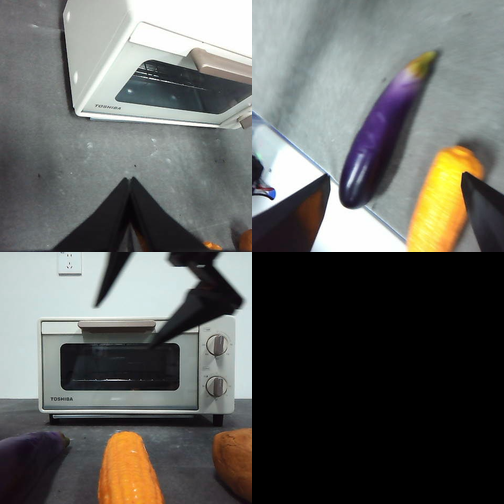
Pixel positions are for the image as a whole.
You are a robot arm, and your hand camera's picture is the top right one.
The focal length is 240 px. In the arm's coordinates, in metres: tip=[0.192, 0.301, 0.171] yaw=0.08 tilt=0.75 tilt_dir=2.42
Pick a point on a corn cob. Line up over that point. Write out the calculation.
Corn cob: pixel (442, 201)
Going straight down, the gripper lands at: (473, 169)
Gap right in the picture ≈ -0.017 m
Gap up in the picture ≈ -0.027 m
Picture right, in the arm's axes = (cos(yaw), sin(yaw)) = (cos(0.08), sin(0.08)) = (0.997, 0.080)
Picture up, in the arm's axes = (-sin(yaw), cos(yaw)) = (-0.080, 0.997)
Move = gap right × picture right + gap up × picture up = -0.017 × (0.997, 0.080) + (-0.027) × (-0.080, 0.997) = (-0.015, -0.028) m
Goal = tip + move = (0.192, 0.301) + (-0.015, -0.028) = (0.177, 0.273) m
Distance to move = √((-0.015)² + (-0.028)²) = 0.032 m
Lined up to begin with (within 0.02 m)? 0.032 ≥ 0.02, so no
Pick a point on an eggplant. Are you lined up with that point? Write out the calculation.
Eggplant: pixel (381, 131)
Going straight down, the gripper lands at: (473, 169)
Gap right in the picture ≈ -0.083 m
Gap up in the picture ≈ 0.038 m
Picture right, in the arm's axes = (cos(yaw), sin(yaw)) = (cos(0.08), sin(0.08)) = (0.997, 0.080)
Picture up, in the arm's axes = (-sin(yaw), cos(yaw)) = (-0.080, 0.997)
Move = gap right × picture right + gap up × picture up = -0.083 × (0.997, 0.080) + 0.038 × (-0.080, 0.997) = (-0.086, 0.031) m
Goal = tip + move = (0.192, 0.301) + (-0.086, 0.031) = (0.106, 0.332) m
Distance to move = √((-0.086)² + 0.031²) = 0.091 m
Lined up (within 0.02 m)? 0.091 ≥ 0.02, so no
